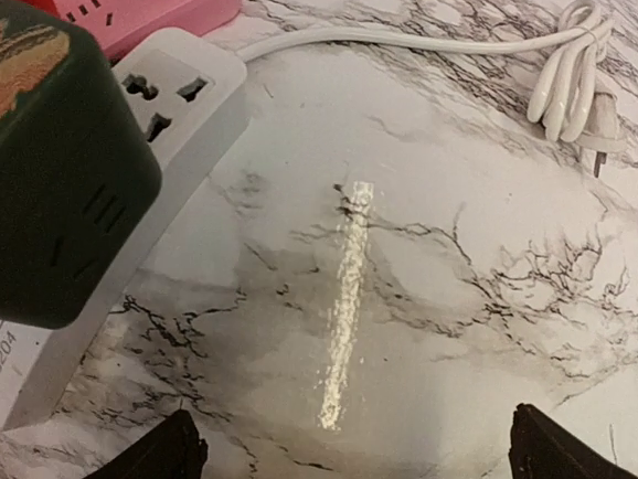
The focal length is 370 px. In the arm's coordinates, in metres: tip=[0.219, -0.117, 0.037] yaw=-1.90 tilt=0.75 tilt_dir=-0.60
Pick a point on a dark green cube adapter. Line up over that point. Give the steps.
Dark green cube adapter: at (75, 171)
Where the gripper would land: (333, 415)
Offset right in the picture ≈ -0.064 m
Offset up in the picture ≈ 0.054 m
Picture right, in the arm's axes = (cos(yaw), sin(yaw)) = (cos(-1.90), sin(-1.90)) = (-0.323, -0.946)
Picture up, in the arm's axes = (-sin(yaw), cos(yaw)) = (0.946, -0.323)
Move = offset right × picture right + offset up × picture up = -0.064 × (-0.323, -0.946) + 0.054 × (0.946, -0.323) = (0.072, 0.043) m
New position = tip + move = (0.219, -0.117) + (0.072, 0.043) = (0.291, -0.074) m
Distance to move = √(0.072² + 0.043²) = 0.084 m
Lined up before the move (within 0.02 m)? 0.084 ≥ 0.02, so no
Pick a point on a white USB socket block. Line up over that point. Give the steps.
White USB socket block: at (183, 84)
Where the gripper would land: (333, 415)
Offset right in the picture ≈ -0.059 m
Offset up in the picture ≈ 0.110 m
Picture right, in the arm's axes = (cos(yaw), sin(yaw)) = (cos(-1.90), sin(-1.90)) = (-0.323, -0.946)
Picture up, in the arm's axes = (-sin(yaw), cos(yaw)) = (0.946, -0.323)
Move = offset right × picture right + offset up × picture up = -0.059 × (-0.323, -0.946) + 0.110 × (0.946, -0.323) = (0.123, 0.020) m
New position = tip + move = (0.219, -0.117) + (0.123, 0.020) = (0.342, -0.097) m
Distance to move = √(0.123² + 0.020²) = 0.125 m
Lined up before the move (within 0.02 m)? 0.125 ≥ 0.02, so no
